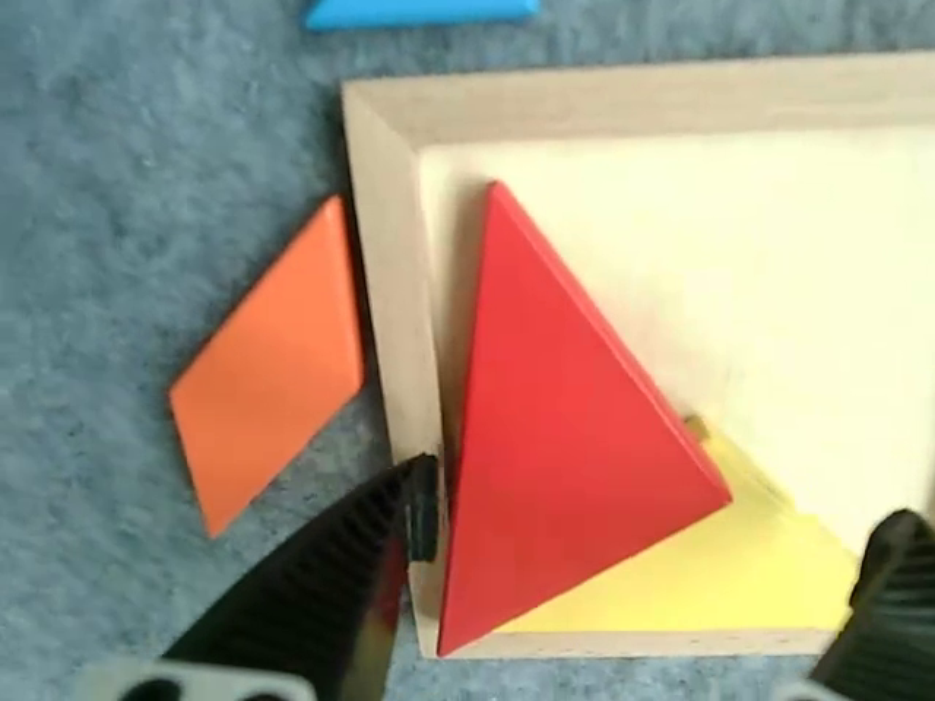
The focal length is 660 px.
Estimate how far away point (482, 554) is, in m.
0.124
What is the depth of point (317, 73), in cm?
10.5
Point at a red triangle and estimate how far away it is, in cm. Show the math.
Position in the image: (582, 468)
Edge pixels: (464, 419), (695, 444)
Size in the image = √((695 − 464)² + (444 − 419)²) = 232 px
Physical size ≈ 3.9 cm
Depth = focal length × physical size / size in the image = 660 × 3.9 / 232 = 11.1 cm
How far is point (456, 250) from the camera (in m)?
0.114
